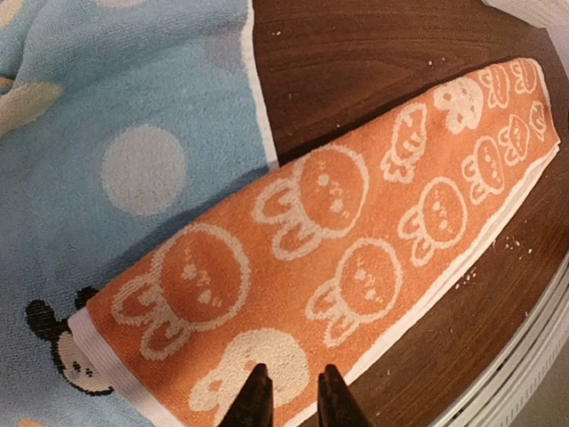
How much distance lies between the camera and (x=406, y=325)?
179 millimetres

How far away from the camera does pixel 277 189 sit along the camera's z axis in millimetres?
143

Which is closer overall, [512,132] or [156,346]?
[156,346]

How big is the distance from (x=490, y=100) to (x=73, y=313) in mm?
343

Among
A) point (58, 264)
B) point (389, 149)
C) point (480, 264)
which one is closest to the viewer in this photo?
point (58, 264)

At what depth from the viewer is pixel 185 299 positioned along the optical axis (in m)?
0.12

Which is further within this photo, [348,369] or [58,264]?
[348,369]

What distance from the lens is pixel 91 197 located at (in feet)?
0.40

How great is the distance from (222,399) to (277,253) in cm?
8.0

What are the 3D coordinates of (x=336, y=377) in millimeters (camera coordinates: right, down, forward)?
(13, 46, 80)

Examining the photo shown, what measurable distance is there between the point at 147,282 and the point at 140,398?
2.22 inches

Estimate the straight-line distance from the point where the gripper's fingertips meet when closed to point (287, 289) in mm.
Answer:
56

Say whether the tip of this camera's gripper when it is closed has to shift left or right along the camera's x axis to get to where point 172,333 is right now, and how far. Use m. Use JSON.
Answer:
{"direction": "left", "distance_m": 0.054}

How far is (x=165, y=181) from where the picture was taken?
0.14 m

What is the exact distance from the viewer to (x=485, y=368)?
0.715 ft

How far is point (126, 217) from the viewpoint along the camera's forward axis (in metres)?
0.13

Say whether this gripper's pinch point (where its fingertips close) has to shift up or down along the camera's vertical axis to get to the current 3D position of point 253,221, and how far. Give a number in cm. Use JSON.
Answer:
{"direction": "up", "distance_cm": 5.3}

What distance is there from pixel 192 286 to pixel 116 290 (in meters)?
0.04

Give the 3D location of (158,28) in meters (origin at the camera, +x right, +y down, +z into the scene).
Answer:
(-0.063, -0.092, 0.112)

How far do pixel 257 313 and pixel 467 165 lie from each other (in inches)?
7.32

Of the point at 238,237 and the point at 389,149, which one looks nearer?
the point at 238,237

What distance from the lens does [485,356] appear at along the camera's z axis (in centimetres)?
21.8

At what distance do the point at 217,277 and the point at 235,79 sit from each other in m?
0.10

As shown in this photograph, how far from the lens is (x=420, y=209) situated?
18.2 cm

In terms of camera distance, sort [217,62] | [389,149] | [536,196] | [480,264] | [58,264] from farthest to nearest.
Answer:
[536,196], [480,264], [389,149], [217,62], [58,264]

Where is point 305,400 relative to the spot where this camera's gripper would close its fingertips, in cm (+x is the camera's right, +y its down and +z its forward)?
(0.6, 4.6, 5.3)

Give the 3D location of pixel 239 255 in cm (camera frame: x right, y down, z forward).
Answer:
(-2.4, 1.5, 13.6)
